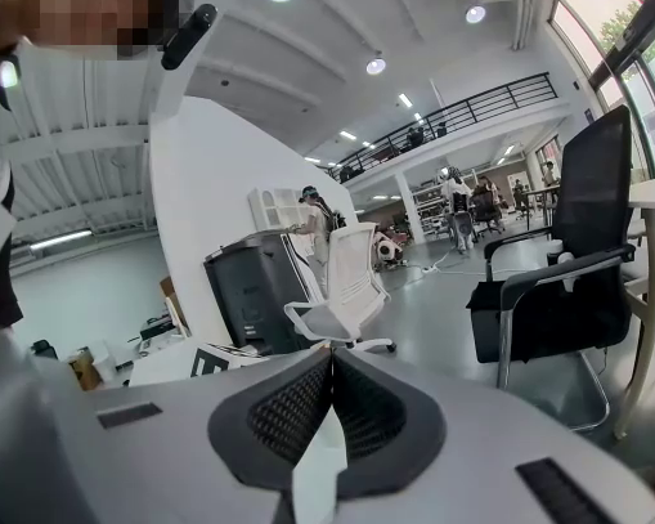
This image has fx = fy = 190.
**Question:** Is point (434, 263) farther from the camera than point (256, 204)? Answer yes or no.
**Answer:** Yes

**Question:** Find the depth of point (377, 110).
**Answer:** 512 cm

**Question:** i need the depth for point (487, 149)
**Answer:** 398 cm

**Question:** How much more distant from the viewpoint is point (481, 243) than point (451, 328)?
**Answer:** 187 cm

